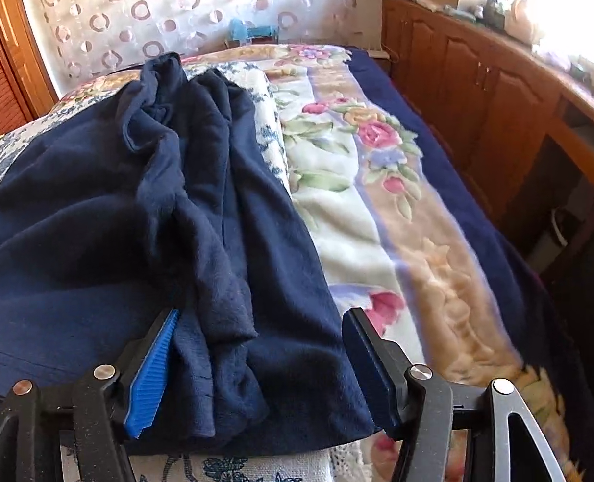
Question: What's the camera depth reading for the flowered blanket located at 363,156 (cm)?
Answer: 60.4

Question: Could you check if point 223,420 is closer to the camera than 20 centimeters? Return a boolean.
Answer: True

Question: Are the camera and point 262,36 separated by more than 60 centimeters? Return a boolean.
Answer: True

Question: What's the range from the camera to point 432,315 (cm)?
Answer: 39.1

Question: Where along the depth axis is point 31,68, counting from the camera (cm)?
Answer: 121.2

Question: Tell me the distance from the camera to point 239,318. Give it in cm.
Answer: 10.6

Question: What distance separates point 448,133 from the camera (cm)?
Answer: 121.0

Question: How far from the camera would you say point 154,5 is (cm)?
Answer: 130.7

